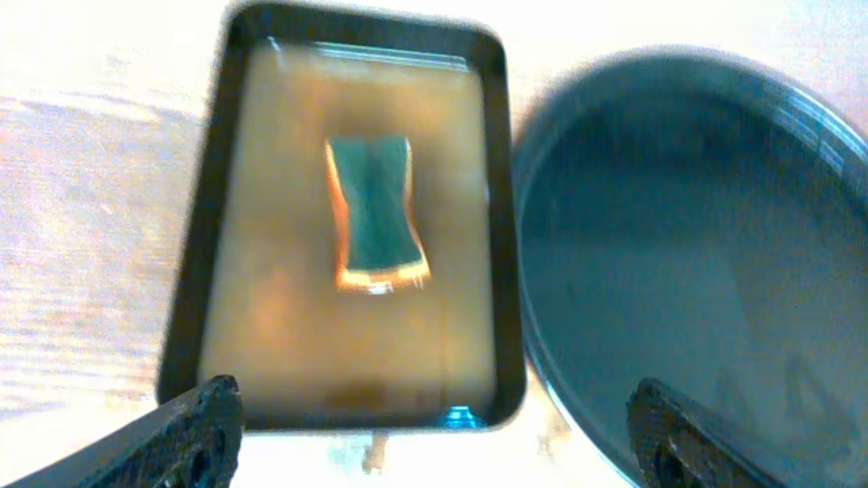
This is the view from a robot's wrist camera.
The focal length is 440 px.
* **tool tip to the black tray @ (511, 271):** 7 inches
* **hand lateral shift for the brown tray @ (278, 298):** Left 4 inches
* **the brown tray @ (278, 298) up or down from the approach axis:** Down
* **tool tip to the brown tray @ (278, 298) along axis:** 6 inches
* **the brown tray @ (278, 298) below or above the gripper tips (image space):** Above
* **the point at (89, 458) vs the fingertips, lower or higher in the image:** Lower
